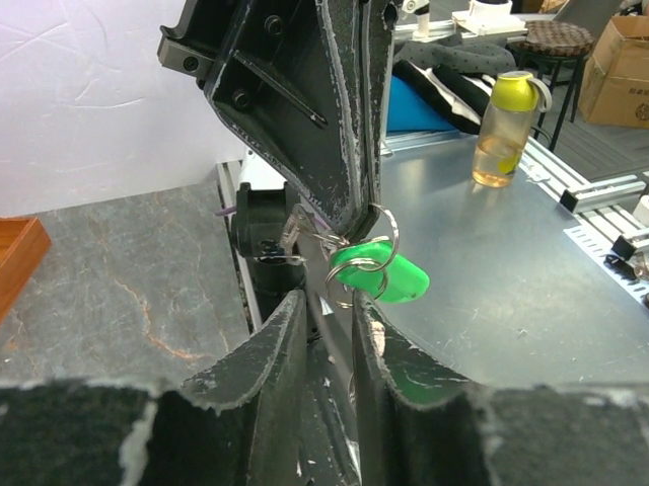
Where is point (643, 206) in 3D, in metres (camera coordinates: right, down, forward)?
(0.486, -0.056, 0.652)

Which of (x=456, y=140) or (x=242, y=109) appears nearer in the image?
(x=242, y=109)

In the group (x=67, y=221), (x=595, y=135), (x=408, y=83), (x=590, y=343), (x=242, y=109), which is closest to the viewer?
(x=242, y=109)

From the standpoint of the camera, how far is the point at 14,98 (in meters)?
0.612

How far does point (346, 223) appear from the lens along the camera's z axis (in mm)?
141

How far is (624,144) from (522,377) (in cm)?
250.5

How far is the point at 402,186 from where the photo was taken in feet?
2.366

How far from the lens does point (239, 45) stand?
0.160 metres

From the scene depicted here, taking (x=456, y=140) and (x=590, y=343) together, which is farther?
(x=456, y=140)

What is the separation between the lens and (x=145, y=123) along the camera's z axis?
68.4 centimetres

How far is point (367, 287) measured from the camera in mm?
150

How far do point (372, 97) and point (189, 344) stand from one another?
0.428m

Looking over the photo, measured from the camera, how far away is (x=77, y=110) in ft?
2.115

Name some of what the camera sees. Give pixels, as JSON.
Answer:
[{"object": "keyring", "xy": [394, 228]}]

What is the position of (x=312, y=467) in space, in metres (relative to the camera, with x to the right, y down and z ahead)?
(-0.011, 0.208, 0.403)

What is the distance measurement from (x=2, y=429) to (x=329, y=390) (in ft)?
1.477

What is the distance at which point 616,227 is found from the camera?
0.637 m

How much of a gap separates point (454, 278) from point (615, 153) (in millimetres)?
2293
